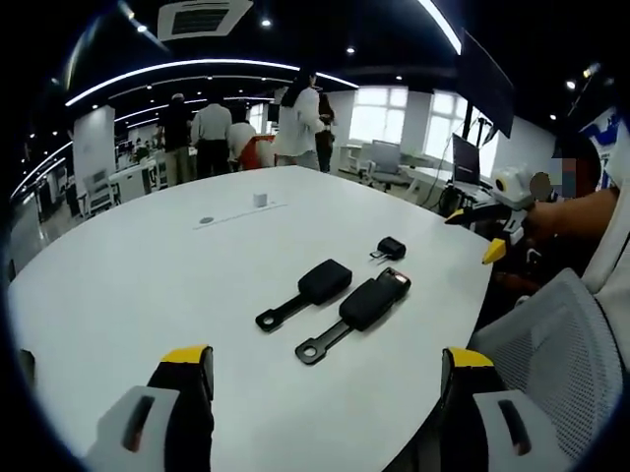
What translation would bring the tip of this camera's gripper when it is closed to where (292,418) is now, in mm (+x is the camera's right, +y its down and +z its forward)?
(-32, 101, 33)

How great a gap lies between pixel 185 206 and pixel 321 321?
573 mm

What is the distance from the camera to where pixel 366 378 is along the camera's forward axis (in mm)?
195

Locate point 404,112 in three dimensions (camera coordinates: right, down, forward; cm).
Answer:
(194.6, -329.5, 392.3)

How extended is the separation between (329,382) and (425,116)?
5.21 metres

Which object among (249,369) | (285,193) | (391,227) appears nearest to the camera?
(249,369)

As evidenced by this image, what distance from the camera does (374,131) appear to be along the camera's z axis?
15.275ft

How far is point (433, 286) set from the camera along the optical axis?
0.34 metres

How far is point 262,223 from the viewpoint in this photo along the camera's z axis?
1.588 ft

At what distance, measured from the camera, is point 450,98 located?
10.128 feet

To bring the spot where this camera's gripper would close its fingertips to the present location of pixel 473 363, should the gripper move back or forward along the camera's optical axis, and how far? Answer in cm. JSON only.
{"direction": "back", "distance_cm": 4.5}

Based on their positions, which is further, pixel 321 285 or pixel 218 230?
pixel 218 230

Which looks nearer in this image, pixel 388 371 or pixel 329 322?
pixel 388 371

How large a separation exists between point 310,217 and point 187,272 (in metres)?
0.33

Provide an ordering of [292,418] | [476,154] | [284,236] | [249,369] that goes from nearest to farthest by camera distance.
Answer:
1. [292,418]
2. [249,369]
3. [284,236]
4. [476,154]

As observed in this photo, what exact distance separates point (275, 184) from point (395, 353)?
749 mm

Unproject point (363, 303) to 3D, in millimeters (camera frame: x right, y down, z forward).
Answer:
(53, 69, 261)

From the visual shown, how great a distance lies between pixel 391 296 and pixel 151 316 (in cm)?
35.2

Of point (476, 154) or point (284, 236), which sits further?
point (476, 154)

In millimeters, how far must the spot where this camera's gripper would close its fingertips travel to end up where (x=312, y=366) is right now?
113

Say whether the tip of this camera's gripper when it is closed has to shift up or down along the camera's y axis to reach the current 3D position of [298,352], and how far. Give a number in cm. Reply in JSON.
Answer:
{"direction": "down", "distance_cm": 5.7}

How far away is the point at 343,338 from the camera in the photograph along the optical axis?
24.0 cm

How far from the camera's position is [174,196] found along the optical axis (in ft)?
2.10

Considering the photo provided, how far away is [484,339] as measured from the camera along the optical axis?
217 millimetres

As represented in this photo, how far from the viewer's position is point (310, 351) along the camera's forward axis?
8.64 inches

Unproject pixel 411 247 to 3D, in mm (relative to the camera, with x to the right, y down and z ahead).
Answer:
(209, -6, 459)

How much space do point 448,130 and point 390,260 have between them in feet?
15.77
